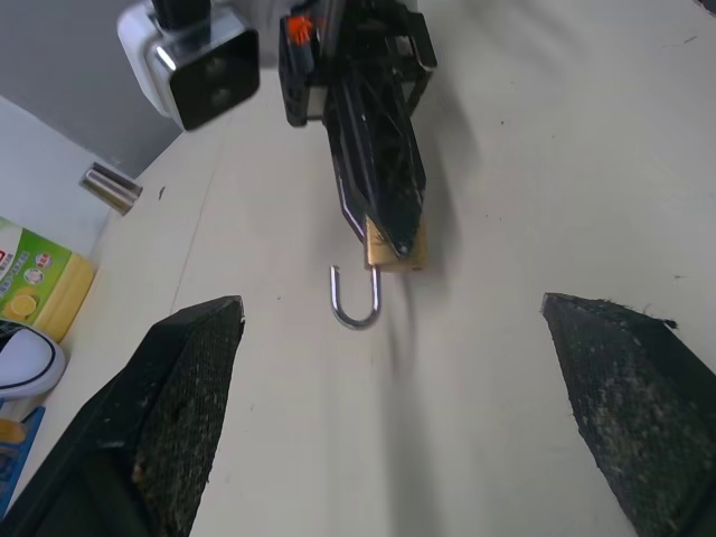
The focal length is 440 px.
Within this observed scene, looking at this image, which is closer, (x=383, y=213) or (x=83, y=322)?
(x=383, y=213)

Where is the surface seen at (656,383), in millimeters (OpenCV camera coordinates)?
(44, 17, 65)

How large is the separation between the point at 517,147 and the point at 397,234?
0.089 metres

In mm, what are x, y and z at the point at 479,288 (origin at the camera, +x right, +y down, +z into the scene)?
(49, 7, 177)

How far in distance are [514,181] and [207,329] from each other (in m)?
0.153

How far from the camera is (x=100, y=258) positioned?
66.5 centimetres

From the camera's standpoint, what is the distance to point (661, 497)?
6.3 centimetres

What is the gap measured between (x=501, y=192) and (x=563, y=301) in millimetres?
108

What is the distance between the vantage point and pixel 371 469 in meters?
0.173

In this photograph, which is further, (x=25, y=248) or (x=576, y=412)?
(x=25, y=248)

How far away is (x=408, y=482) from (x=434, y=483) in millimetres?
11

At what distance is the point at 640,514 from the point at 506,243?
0.121m

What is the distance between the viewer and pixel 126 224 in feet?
2.194

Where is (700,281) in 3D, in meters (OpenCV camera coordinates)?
(0.098, 0.003, 0.124)

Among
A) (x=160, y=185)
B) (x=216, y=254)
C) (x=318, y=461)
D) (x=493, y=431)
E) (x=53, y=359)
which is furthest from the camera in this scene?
(x=160, y=185)

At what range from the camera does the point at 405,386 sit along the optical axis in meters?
0.181

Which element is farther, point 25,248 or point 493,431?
point 25,248

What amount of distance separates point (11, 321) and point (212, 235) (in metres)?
0.288

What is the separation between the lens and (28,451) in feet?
1.464

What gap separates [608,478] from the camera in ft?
0.254

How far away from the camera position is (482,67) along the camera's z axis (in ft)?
0.784

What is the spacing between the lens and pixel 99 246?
0.707m

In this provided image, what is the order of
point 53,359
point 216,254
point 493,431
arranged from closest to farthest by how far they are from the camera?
1. point 493,431
2. point 216,254
3. point 53,359
